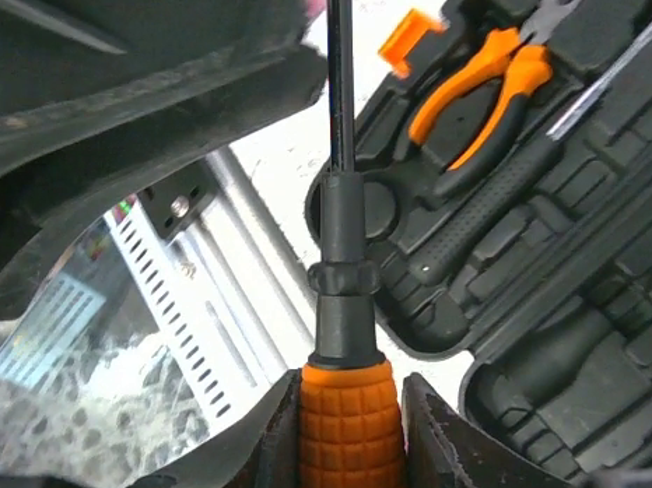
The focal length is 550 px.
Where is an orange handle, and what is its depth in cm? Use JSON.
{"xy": [487, 63], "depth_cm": 29.7}
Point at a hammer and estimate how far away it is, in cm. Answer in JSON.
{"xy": [431, 264], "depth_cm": 31.8}
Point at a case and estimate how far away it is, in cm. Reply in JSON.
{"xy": [624, 308], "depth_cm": 27.8}
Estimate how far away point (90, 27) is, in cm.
10.5
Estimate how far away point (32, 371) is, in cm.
53.7
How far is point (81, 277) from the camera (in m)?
0.500
